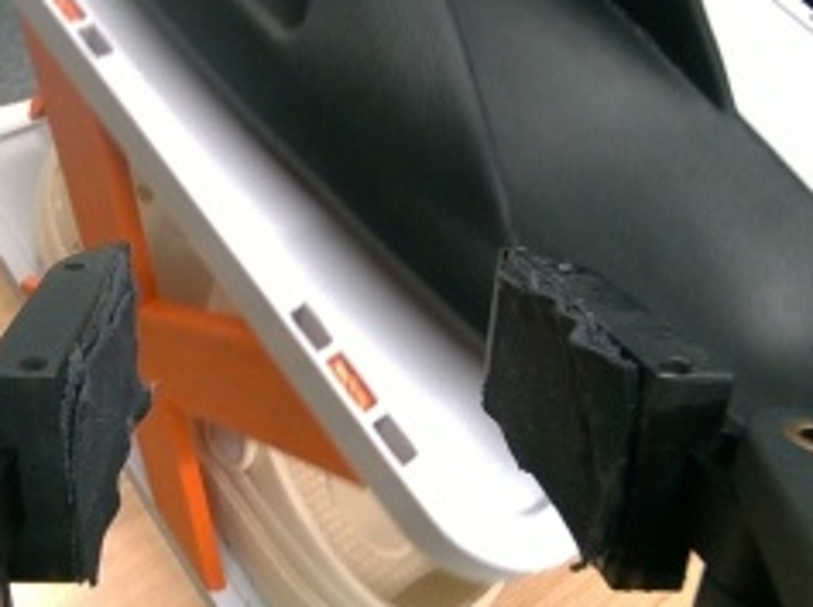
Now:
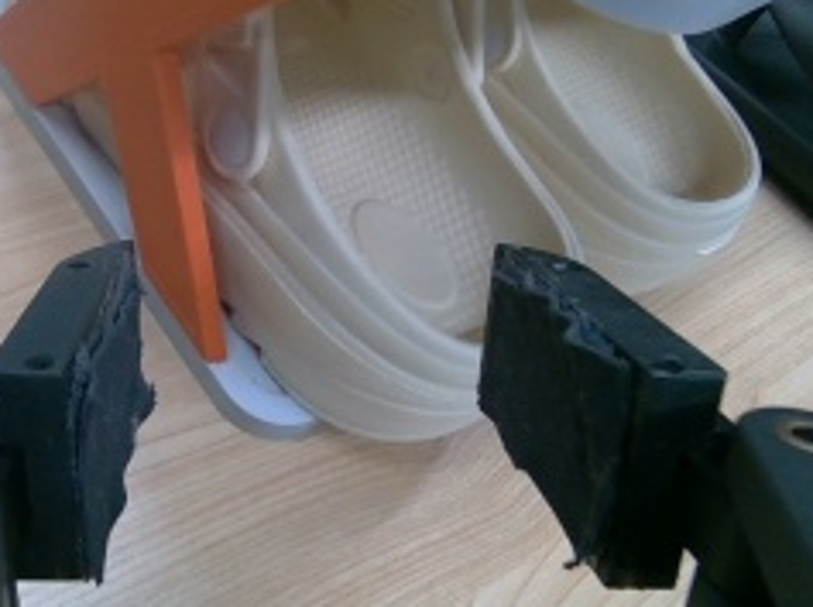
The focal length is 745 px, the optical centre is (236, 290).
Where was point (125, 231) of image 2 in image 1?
[141, 470]
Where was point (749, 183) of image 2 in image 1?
hidden
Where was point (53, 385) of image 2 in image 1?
on the gripper
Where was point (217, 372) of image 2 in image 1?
[216, 598]
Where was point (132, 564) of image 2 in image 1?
out of view
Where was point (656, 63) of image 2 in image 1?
hidden
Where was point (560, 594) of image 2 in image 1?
out of view
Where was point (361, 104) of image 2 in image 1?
hidden
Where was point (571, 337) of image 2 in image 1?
on the gripper
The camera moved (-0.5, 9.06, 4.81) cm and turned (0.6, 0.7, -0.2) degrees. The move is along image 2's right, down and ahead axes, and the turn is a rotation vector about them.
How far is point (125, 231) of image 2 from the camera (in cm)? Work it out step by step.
In image 1: (141, 470)
Lens distortion: small
Corrected for the turn = (141, 470) rotated by (-0.6, -0.7, 0.2) degrees = (131, 478)
Shift in y = 478 - 231 = 247 px
Pixels from centre = 478 - 290 = 188 px
Depth = (focal length · move down - pixels from centre · move ahead) / shift = (745 · 9.06 - 188 · 4.81) / 247 = (6749.7 - 904.28) / 247 = 5845.42 / 247 = 23.7 cm
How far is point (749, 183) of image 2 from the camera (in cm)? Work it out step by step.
In image 1: hidden, so can't triangulate
Depth by eye ≈ 23.9 cm
